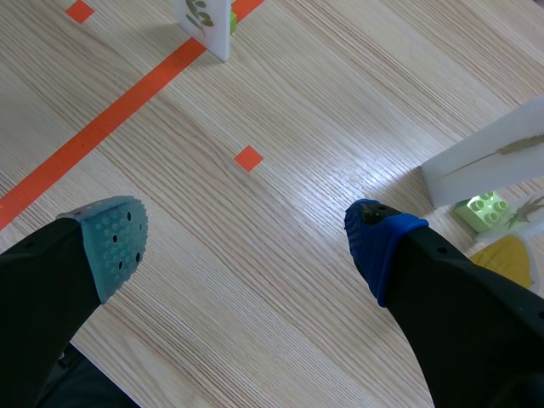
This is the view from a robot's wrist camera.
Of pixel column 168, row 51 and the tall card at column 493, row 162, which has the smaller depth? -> Looks like the tall card at column 493, row 162.
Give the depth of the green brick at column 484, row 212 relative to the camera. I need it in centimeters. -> The depth is 31.1 cm.
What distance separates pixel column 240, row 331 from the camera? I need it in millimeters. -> Approximately 280 mm.
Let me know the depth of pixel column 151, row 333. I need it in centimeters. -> 27.0 cm, roughly.
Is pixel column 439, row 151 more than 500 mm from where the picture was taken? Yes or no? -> No
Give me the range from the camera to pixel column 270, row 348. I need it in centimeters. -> 28.1 cm or so.
